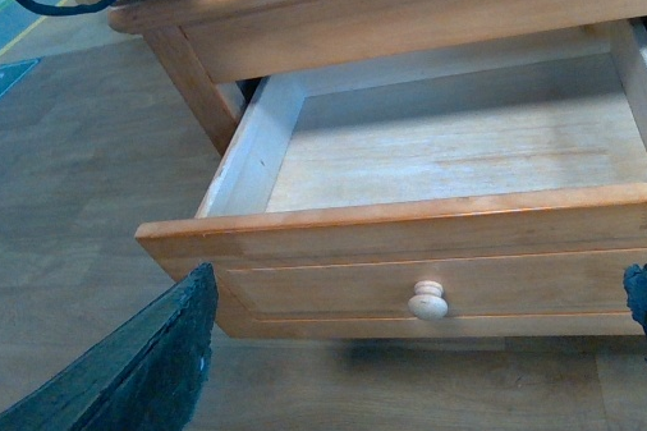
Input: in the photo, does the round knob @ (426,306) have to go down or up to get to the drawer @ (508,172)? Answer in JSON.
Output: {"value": "up"}
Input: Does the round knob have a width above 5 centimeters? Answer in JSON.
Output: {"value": false}
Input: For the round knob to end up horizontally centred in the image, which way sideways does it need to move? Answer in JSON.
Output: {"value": "left"}
